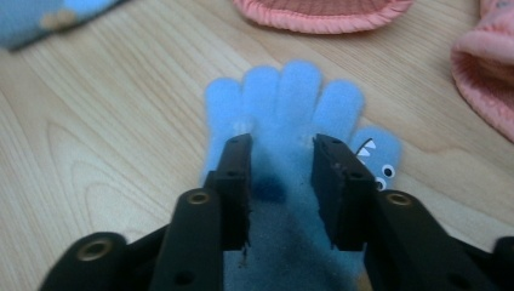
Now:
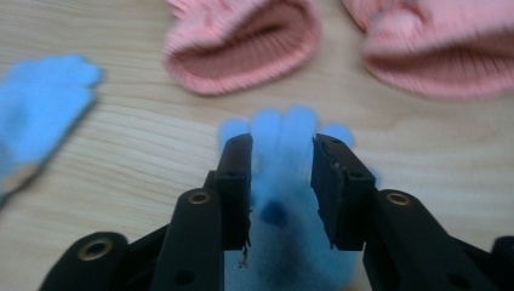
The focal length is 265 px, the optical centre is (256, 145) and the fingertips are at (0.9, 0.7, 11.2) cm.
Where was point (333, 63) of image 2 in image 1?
[415, 50]
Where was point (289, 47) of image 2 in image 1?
[365, 4]
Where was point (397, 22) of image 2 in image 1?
out of view
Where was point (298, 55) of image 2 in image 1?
[373, 19]
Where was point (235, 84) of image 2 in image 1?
[285, 22]
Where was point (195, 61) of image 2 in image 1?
out of view
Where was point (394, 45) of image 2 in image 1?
[502, 45]
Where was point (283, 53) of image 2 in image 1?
[355, 9]
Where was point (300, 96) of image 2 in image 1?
[348, 67]
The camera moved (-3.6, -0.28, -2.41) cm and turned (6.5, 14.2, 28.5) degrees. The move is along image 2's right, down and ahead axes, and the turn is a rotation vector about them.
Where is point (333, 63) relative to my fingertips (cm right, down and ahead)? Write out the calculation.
In image 1: (415, 50)
Lens distortion: small
Without the rotation = (415, 50) rotated by (-6.5, -14.2, -28.5) degrees = (286, 47)
Disparity in x = 286 - 333 = -47 px
Pixels from centre = 286 - 256 = 30 px
Depth = (focal length × move right - pixels from centre × move ahead) / disparity = (265 × (-3.6) - 30 × (-2.41)) / (-47) = (-954 - (-72.3)) / (-47) = -881.7 / (-47) = 18.8 cm
Right of the camera = (x - centre x) × depth / focal length = (333 - 256) × 18.8 / 265 = 5.5 cm
Down from the camera = (y - centre y) × depth / focal length = (63 - 145) × 18.8 / 265 = -5.8 cm
From the fingertips = (right, down, depth) - fingertips = (5.5, -5.8, 18.8) - (0.9, 0.7, 11.2) = (4.6, -6.5, 7.6) cm
Would closing now pinch that exact spot? no
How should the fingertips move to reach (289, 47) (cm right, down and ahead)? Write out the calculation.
In image 1: (365, 4)
Lens distortion: small
Without the rotation = (365, 4) rotated by (-6.5, -14.2, -28.5) degrees = (228, 28)
Disparity in x = 228 - 289 = -61 px
Pixels from centre = 228 - 256 = -28 px
Depth = (focal length × move right - pixels from centre × move ahead) / disparity = (265 × (-3.6) - (-28) × (-2.41)) / (-61) = (-954 - 67.48) / (-61) = -1021.48 / (-61) = 16.7 cm
Right of the camera = (x - centre x) × depth / focal length = (289 - 256) × 16.7 / 265 = 2.1 cm
Down from the camera = (y - centre y) × depth / focal length = (47 - 145) × 16.7 / 265 = -6.2 cm
From the fingertips = (right, down, depth) - fingertips = (2.1, -6.2, 16.7) - (0.9, 0.7, 11.2) = (1.2, -6.9, 5.5) cm
Would closing now pinch that exact spot? no
